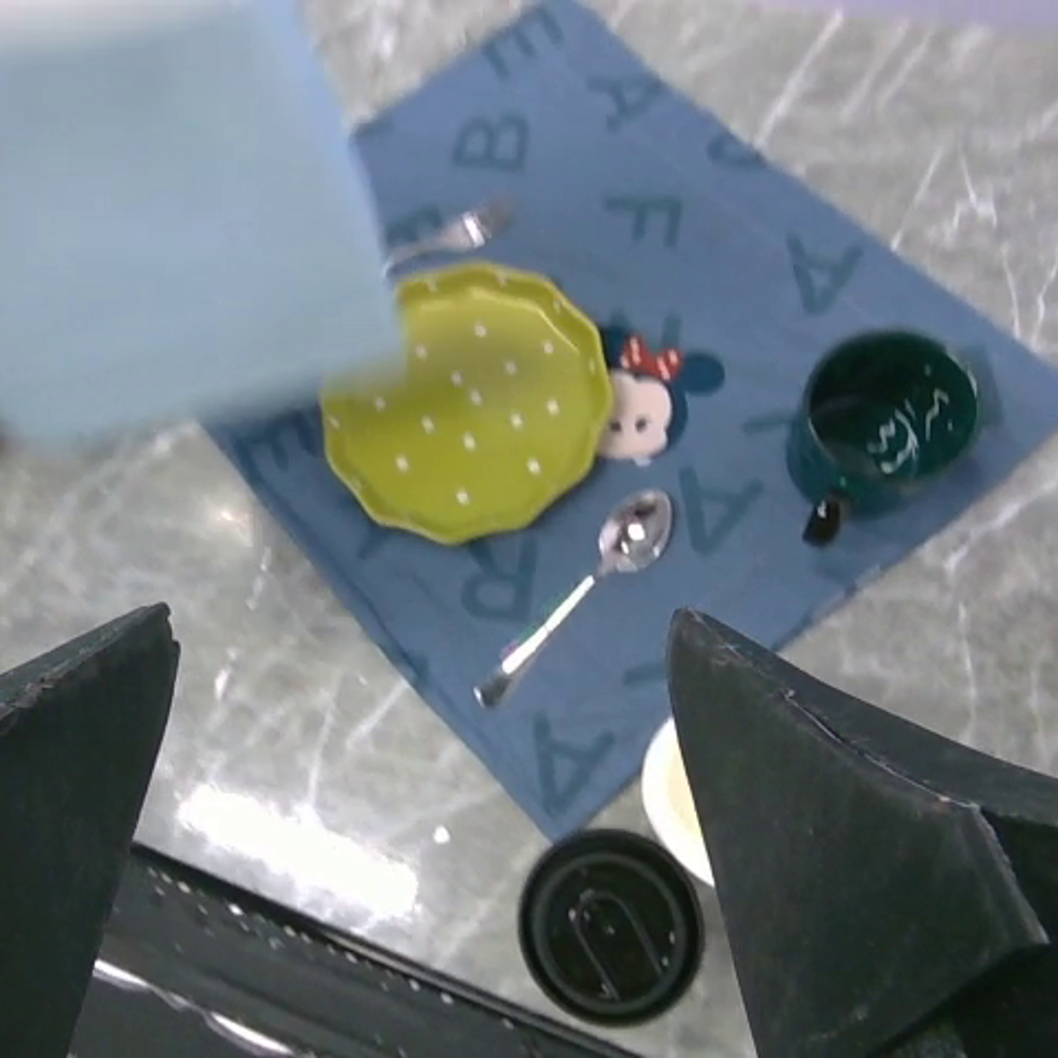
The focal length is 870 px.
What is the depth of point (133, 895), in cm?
55.9
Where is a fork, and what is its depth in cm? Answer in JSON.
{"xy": [463, 232], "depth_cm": 63.0}
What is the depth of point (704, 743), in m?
0.128
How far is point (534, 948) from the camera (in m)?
0.412
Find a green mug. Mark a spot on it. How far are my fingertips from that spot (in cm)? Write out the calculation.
Where the fingertips would meet: pixel (415, 631), depth ≈ 14.9 cm
Green mug: pixel (887, 419), depth ≈ 51.5 cm
Ahead = object depth − fingertip depth = 51.5 − 14.9 = 36.6 cm
Right of the fingertips ≈ 26.9 cm
Down from the fingertips ≈ -8.1 cm
Straight-line distance = √(ahead² + right² + down²) = √(36.6² + 26.9² + (-8.1)²) = 46.1 cm
